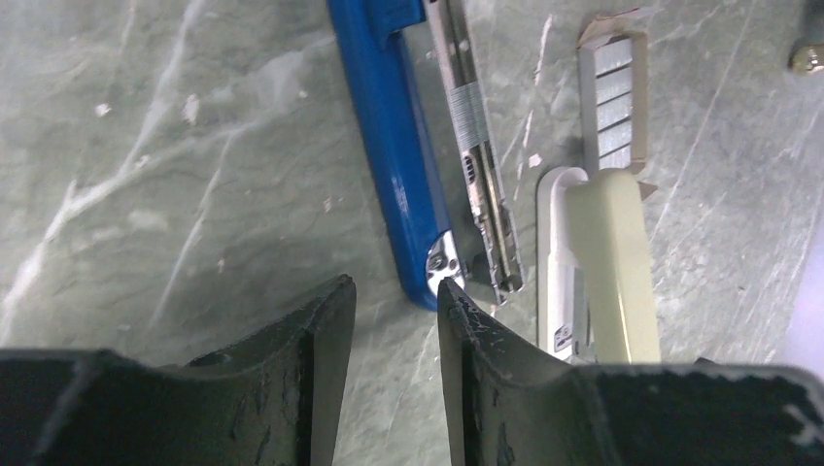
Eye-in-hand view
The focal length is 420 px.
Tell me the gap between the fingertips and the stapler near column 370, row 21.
Estimated at 3.4 inches.
